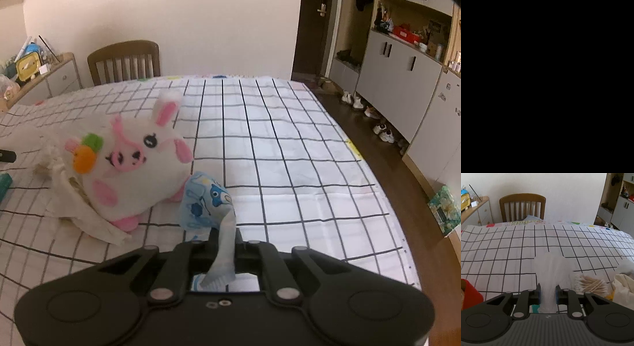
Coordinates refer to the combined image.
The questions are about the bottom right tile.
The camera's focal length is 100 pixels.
[request] Which of the white cloth at (551, 268) and point (553, 199) is the camera farther from?
[reply] Point (553, 199).
[request] Estimate the true distance between point (553, 199) and point (612, 214).
[reply] Around 77.2 inches.
[request] camera to point (617, 191) longer than camera to point (579, 234)? True or false?
[reply] True.
[request] Taking point (578, 202) as the reference, how far behind it is point (612, 214) in depth?
[reply] Around 38.5 inches.
[request] depth of point (592, 310)
[reply] Around 2.5 inches.
[request] How far into the scene is point (486, 304), counting from the camera?
[reply] Around 2.5 inches.
[request] Estimate the distance that separates the white cloth at (551, 268) and point (592, 310).
[reply] Around 3.5 inches.
